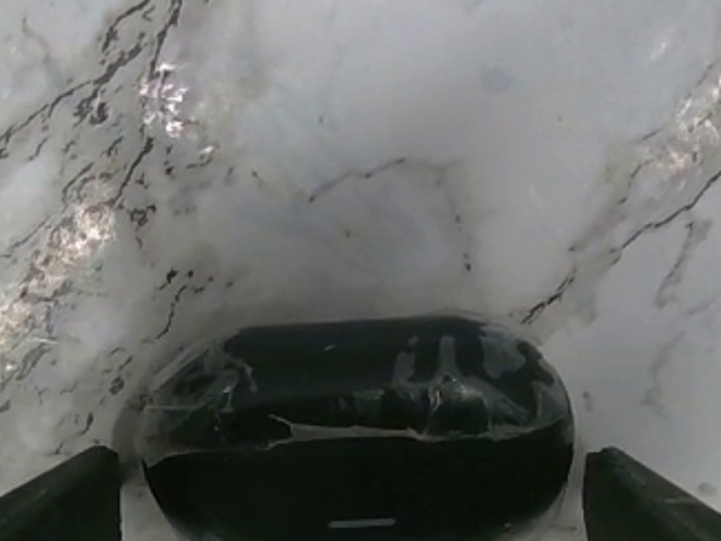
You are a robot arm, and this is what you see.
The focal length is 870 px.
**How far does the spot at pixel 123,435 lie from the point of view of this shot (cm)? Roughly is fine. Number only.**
15

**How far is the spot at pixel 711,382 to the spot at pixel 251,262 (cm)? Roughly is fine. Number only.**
8

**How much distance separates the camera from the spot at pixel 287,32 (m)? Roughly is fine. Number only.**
0.13

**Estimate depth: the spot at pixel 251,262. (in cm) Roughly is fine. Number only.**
14

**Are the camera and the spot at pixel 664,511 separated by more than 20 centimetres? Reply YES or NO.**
NO

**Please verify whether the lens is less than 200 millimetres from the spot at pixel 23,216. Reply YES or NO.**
YES

